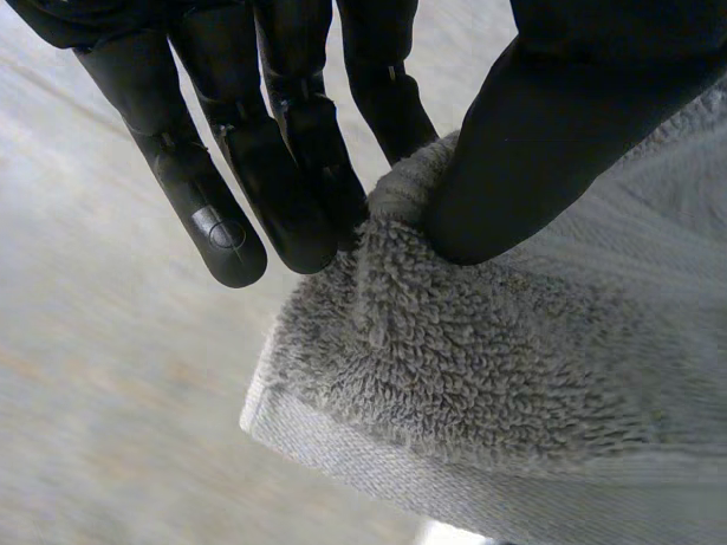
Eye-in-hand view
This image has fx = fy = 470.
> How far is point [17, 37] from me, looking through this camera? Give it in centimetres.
68.5cm
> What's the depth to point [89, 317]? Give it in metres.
0.622m
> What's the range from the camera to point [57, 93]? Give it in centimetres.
67.8cm
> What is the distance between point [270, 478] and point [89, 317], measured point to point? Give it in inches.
12.9in
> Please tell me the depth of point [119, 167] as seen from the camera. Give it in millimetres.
673mm
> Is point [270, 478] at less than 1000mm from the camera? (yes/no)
yes
